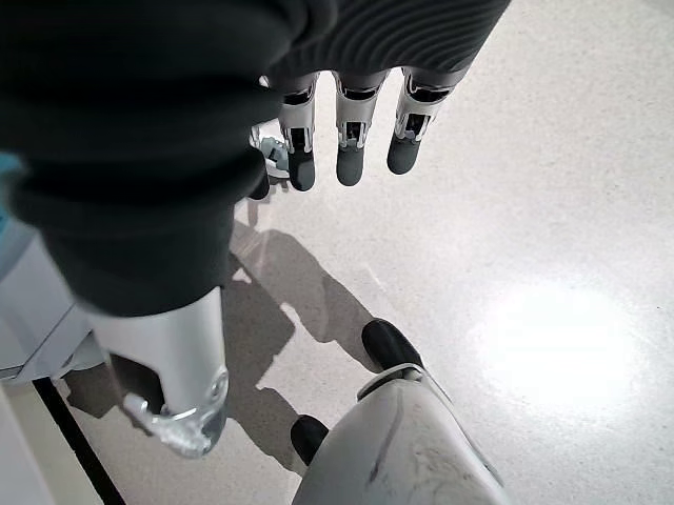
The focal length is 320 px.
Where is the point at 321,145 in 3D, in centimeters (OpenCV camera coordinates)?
(-1.9, -21.8, 63.8)

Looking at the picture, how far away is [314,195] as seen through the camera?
63.0 centimetres

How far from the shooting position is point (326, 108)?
2.104 feet

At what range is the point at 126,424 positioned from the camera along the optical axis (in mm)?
730

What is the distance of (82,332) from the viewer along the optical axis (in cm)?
59.6

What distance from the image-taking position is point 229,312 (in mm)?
664

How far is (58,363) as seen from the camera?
1.989 feet

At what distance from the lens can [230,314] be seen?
0.663 m

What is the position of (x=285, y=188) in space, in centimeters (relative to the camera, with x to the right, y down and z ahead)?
(-9.0, -13.3, 64.2)

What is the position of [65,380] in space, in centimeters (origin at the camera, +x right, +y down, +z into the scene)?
(-62.5, 29.2, 76.7)

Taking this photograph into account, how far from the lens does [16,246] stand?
0.368 metres

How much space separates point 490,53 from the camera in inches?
22.37
